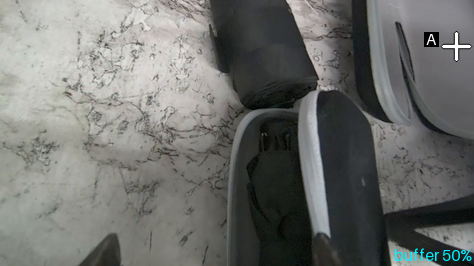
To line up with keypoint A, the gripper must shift right.
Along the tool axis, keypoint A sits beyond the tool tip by 19.1 cm.
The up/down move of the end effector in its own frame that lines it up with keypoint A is 1.8 cm up.
